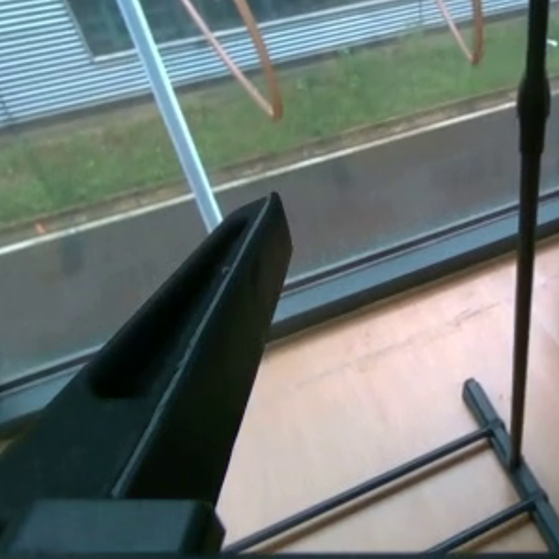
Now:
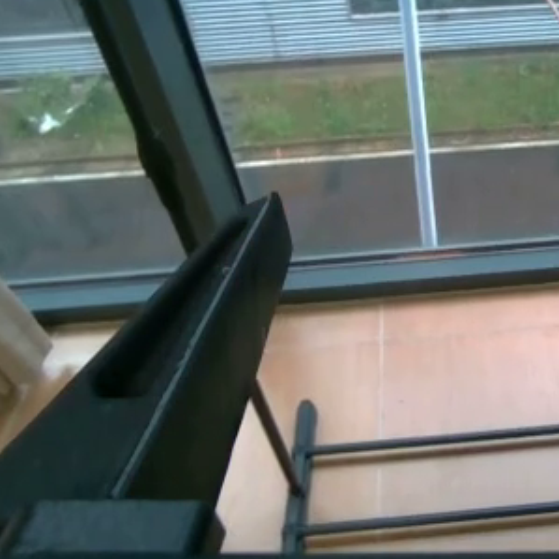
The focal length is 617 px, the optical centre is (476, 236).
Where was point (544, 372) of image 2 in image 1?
[368, 412]
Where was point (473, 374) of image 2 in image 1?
[288, 439]
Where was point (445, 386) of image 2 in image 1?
[257, 463]
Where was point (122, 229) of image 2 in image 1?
out of view
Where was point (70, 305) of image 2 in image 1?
out of view
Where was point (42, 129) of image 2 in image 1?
out of view
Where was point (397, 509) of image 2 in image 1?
out of view
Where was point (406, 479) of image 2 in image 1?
out of view
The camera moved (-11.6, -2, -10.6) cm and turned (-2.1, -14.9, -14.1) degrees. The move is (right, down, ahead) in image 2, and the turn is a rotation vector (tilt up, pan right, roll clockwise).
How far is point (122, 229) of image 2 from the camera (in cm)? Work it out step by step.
In image 1: out of view, so can't triangulate
Estimated depth ≈ 136.6 cm
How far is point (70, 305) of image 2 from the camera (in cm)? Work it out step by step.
In image 1: out of view, so can't triangulate
Estimated depth ≈ 138.2 cm
